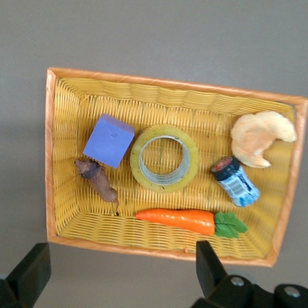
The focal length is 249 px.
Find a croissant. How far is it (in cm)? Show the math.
Location: (260, 136)
Opposite edges: (237, 158), (282, 115)
Apparent size = sqrt((282 - 237)^2 + (158 - 115)^2) = 62 px
Physical size: about 9.5 cm
Depth = focal length * physical size / apparent size = 249 * 9.5 / 62 = 38.2 cm
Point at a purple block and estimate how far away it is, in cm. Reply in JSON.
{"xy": [110, 140], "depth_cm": 38.0}
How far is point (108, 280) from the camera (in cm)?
49.7
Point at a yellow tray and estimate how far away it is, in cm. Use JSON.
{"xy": [65, 212], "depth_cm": 43.4}
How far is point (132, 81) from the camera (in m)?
0.361
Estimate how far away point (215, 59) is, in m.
0.415
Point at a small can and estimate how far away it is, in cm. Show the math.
Location: (235, 181)
Opposite edges: (220, 160), (251, 204)
Apparent size = sqrt((251 - 220)^2 + (204 - 160)^2) = 54 px
Physical size: about 8.8 cm
Depth = focal length * physical size / apparent size = 249 * 8.8 / 54 = 40.6 cm
